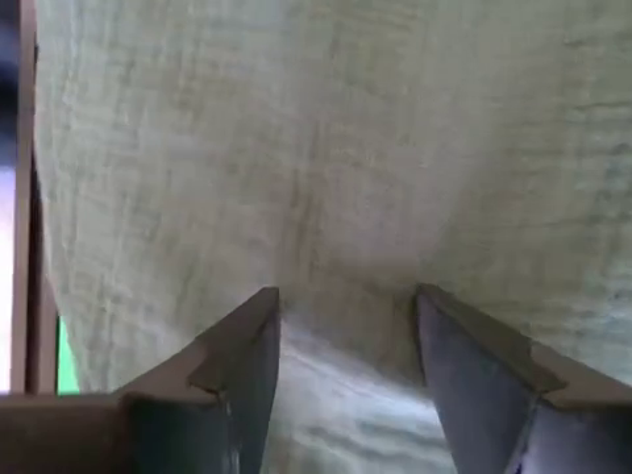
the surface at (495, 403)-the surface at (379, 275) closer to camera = surface at (495, 403)
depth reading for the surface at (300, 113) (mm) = 114
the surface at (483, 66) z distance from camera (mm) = 104
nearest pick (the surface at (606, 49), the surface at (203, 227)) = surface at (606, 49)
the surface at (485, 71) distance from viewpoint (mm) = 104
